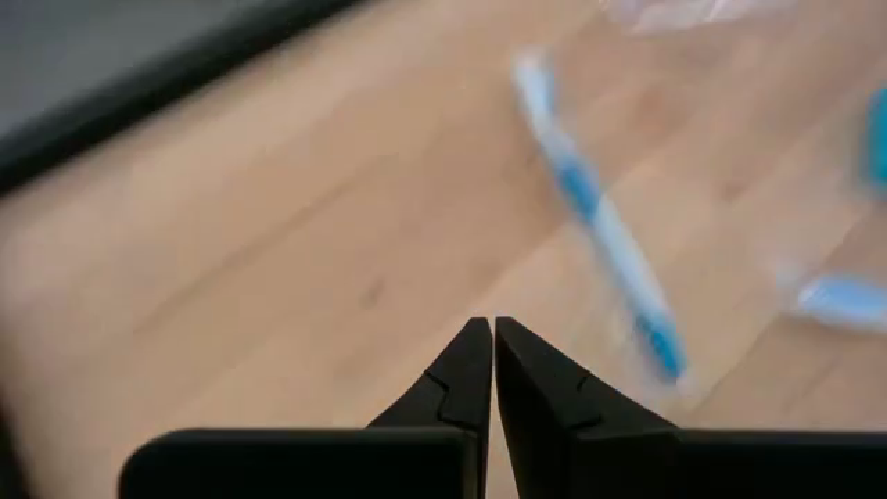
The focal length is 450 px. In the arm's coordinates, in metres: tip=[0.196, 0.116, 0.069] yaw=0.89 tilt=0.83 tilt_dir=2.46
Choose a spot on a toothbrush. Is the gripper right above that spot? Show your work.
Toothbrush: at (574, 172)
Where the gripper would land: (473, 394)
Offset right in the picture ~ 0.053 m
Offset up in the picture ~ 0.107 m
Picture right, in the arm's axes = (cos(yaw), sin(yaw)) = (cos(0.89), sin(0.89)) = (0.629, 0.777)
Picture up, in the arm's axes = (-sin(yaw), cos(yaw)) = (-0.777, 0.629)
Move = offset right * picture right + offset up * picture up = 0.053 * (0.629, 0.777) + 0.107 * (-0.777, 0.629) = (-0.050, 0.108) m
Target = tip + move = (0.196, 0.116) + (-0.050, 0.108) = (0.146, 0.224) m
Distance to move = sqrt((-0.050)**2 + 0.108**2) = 0.119 m
Lined up (within 0.02 m)? 0.119 >= 0.02, so no
